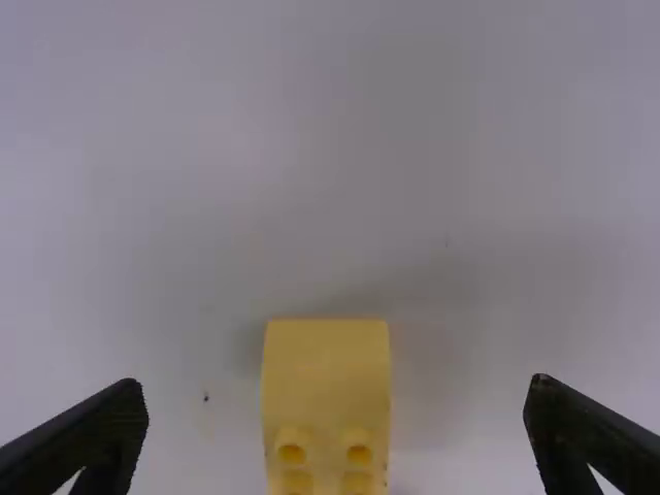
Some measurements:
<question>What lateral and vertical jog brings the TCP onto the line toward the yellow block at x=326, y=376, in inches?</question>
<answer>0.1 in left, then 0.3 in up</answer>
